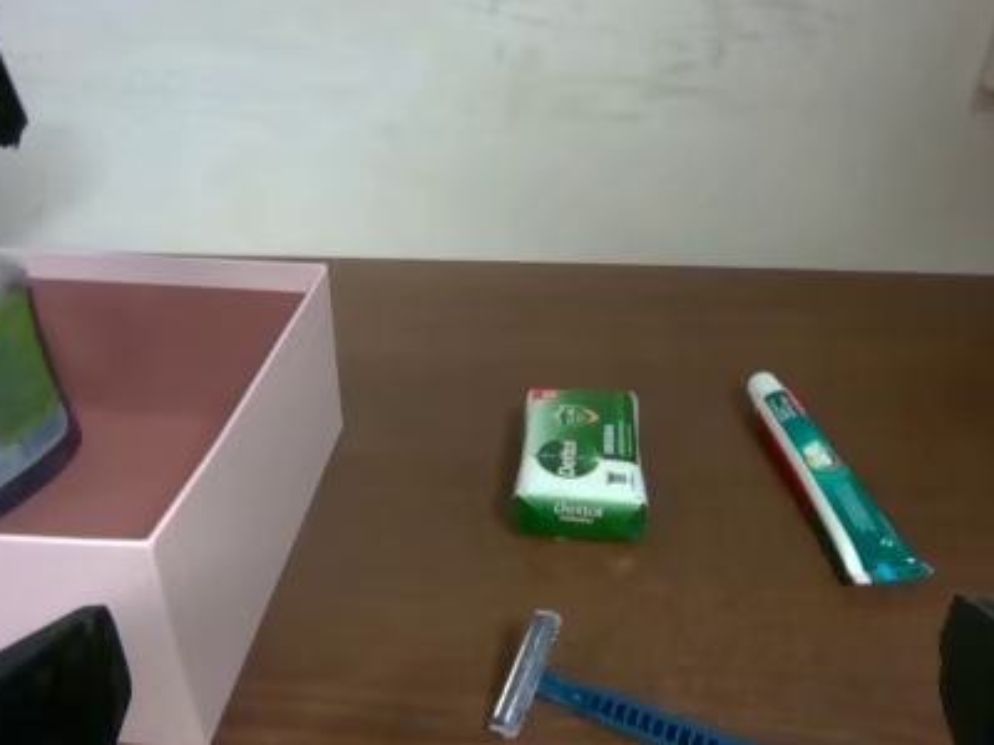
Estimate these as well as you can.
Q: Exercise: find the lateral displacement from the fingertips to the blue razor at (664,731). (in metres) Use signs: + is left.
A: -0.050
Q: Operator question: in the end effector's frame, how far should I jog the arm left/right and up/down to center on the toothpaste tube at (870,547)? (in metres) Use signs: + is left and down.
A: [-0.150, 0.144]
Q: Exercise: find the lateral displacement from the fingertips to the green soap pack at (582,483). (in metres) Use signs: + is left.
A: -0.029
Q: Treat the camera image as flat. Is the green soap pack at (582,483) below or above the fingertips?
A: Above.
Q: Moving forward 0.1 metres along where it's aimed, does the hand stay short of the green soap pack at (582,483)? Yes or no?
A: Yes.
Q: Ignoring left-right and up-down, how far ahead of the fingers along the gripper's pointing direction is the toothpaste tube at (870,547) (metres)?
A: 0.204
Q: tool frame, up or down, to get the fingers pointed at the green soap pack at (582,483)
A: down
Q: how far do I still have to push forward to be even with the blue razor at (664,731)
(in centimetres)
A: 12.0
